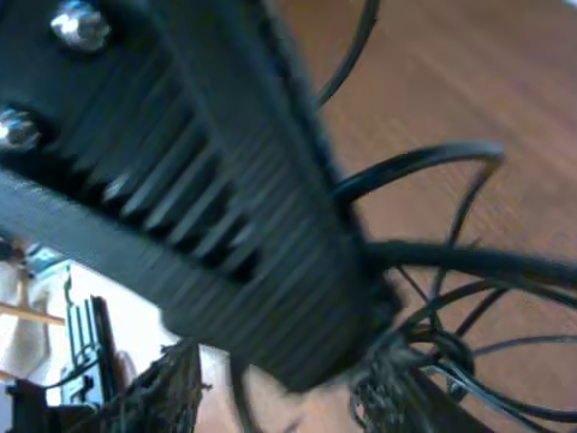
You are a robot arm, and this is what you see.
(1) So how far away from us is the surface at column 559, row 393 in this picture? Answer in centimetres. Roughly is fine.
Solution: 32 centimetres from the camera.
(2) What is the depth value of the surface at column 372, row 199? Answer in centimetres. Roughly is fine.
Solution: The camera is 47 centimetres from the surface at column 372, row 199.
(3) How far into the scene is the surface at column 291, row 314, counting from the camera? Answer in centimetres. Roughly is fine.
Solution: About 5 centimetres from the camera.
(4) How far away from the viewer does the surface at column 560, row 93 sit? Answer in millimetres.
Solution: 413 millimetres, roughly.
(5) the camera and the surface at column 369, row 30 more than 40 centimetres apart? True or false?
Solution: true
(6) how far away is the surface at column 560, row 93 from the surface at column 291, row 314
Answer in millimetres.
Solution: Roughly 489 millimetres in a straight line.
